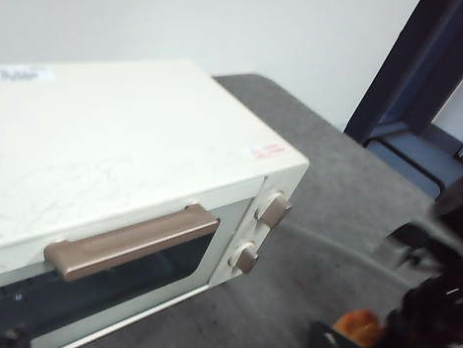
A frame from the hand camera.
Q1. Relative to the handle, is the camera's pointing error a leftward one?
A1. no

Q2. Which side of centre would the handle appear on in a copy of this photo wrongly mirrored left-to-right once, right or left?
A2. right

